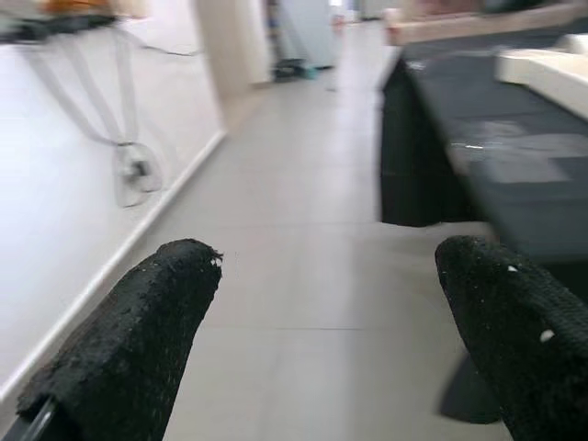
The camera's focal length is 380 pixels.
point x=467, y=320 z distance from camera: 87 millimetres.
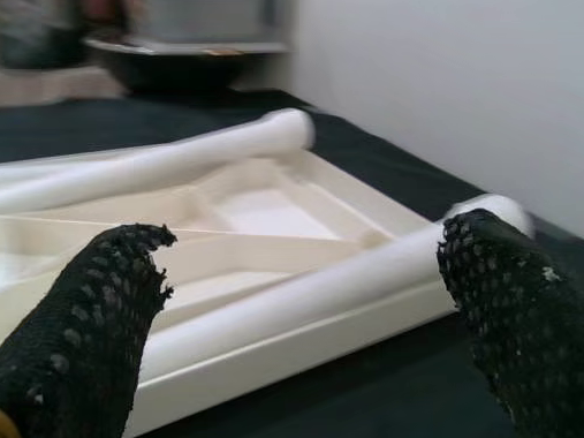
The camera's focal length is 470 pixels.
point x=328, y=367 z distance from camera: 281 millimetres.
